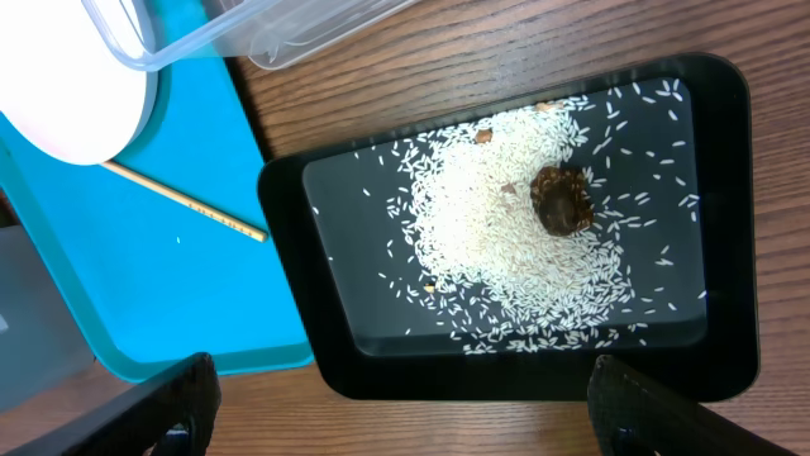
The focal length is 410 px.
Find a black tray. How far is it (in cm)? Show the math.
Position in the image: (699, 355)
Opposite edges: (276, 241), (752, 225)
Size in the image = √((752 − 276)² + (241 − 225)²) = 476 px
True size ≈ 27.2 cm
Distance = focal length × true size ÷ size in the image = 410 × 27.2 ÷ 476 = 23.4 cm
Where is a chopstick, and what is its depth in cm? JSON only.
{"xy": [215, 214], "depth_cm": 33.8}
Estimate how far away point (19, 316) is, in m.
0.419
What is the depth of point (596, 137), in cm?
23.5
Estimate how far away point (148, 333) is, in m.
0.424
